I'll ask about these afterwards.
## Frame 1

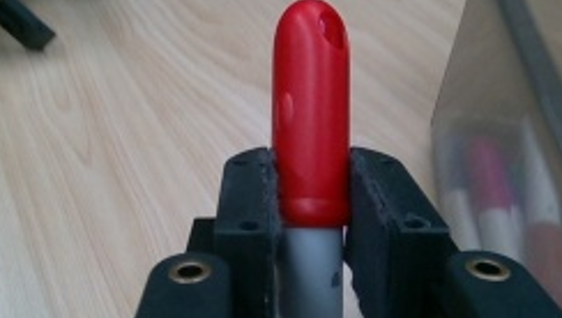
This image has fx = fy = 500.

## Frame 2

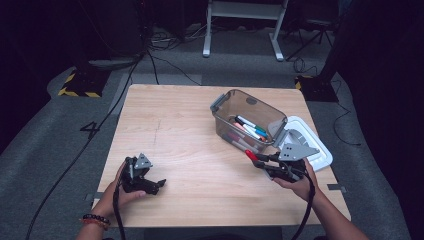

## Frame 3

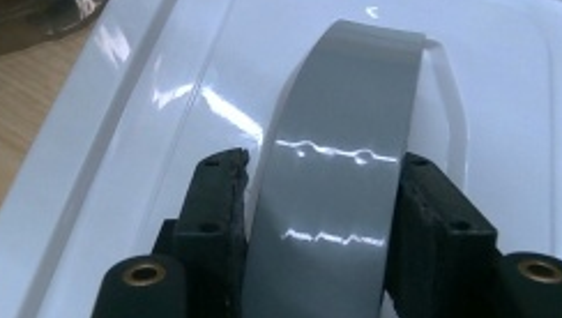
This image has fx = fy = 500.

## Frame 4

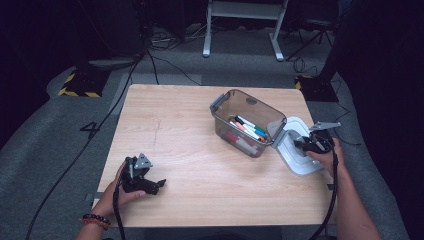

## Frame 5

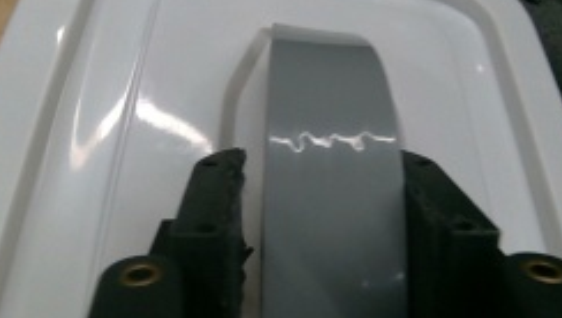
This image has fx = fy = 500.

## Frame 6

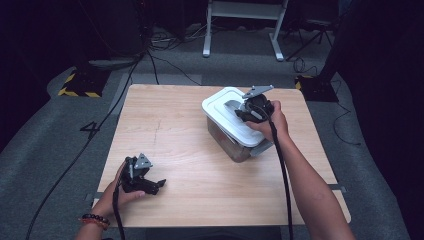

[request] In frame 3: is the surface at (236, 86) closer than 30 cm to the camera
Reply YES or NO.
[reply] YES.
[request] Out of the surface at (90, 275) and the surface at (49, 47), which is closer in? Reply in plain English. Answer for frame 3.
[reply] It looks like the surface at (90, 275) is nearer.
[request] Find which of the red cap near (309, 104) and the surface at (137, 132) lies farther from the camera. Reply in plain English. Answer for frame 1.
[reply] Looks like the surface at (137, 132).
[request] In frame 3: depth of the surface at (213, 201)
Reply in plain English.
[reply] The camera is 8.0 cm from the surface at (213, 201).
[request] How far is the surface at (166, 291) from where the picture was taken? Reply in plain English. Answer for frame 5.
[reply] Approximately 6.5 cm.
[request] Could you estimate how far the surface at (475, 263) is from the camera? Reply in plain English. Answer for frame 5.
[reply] Maybe 7.6 cm.
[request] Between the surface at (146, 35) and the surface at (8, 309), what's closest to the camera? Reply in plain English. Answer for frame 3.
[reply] The surface at (8, 309), I think.
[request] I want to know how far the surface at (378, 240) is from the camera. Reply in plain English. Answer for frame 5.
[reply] 8.9 cm, roughly.
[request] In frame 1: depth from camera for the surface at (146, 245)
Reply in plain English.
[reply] Depth: 24.9 cm.
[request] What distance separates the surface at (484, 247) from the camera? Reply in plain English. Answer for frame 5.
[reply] 7.5 cm or so.
